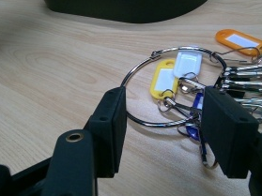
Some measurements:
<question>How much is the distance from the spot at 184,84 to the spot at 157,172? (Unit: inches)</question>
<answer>Straight line: 2.7 in.</answer>
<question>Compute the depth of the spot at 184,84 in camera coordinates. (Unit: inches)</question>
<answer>About 6.1 in from the camera.</answer>
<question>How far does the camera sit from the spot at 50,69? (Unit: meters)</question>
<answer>0.231 m or so.</answer>
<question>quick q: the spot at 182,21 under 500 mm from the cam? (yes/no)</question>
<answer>yes</answer>
